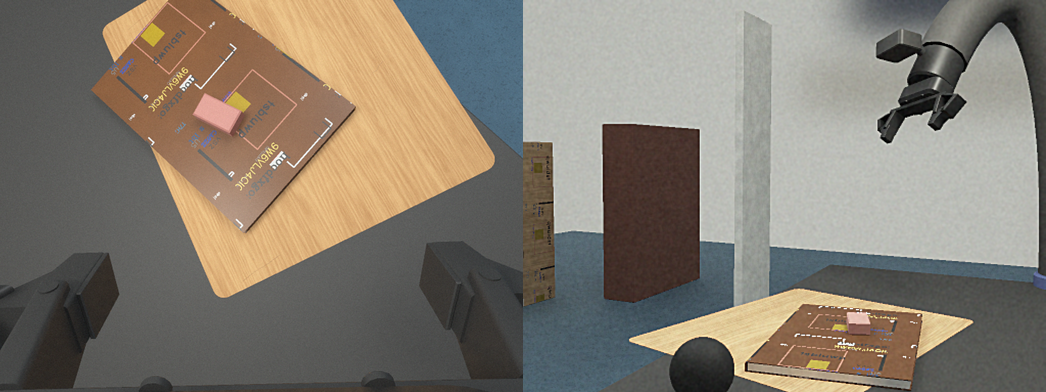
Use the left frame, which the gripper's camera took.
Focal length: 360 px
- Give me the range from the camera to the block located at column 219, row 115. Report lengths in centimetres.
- ~35.6 cm
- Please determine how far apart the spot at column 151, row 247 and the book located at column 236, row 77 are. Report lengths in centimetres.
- ~19.6 cm
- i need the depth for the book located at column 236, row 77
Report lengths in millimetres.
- ~375 mm
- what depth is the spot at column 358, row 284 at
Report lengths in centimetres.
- ~33.6 cm
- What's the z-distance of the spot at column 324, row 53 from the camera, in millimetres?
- ~372 mm
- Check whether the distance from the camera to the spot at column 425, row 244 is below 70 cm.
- Yes
